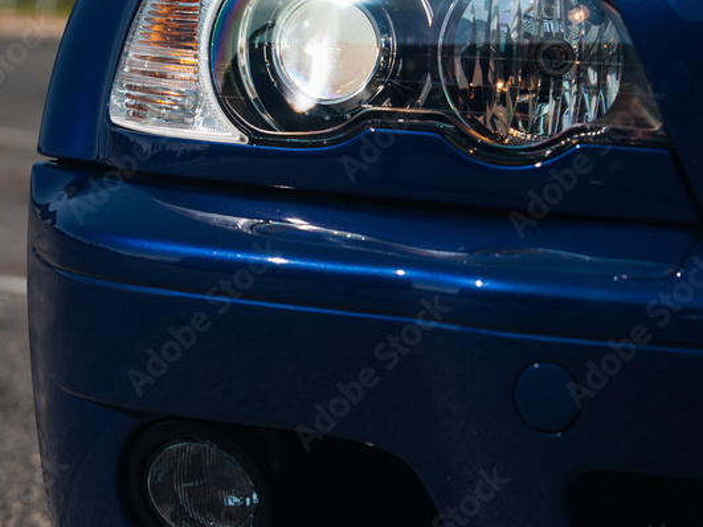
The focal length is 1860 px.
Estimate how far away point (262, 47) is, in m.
1.82
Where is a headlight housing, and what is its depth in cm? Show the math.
Position in the image: (380, 57)
Opposite edges: (126, 45), (642, 73)
Size in pixels = √((642 − 126)² + (73 − 45)²) = 517 px
Physical size ≈ 49.8 cm
Depth = focal length × physical size / size in pixels = 1860 × 49.8 / 517 = 179.2 cm
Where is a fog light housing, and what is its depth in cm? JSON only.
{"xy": [200, 495], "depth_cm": 180.7}
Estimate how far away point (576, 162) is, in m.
1.72
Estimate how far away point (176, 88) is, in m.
1.84
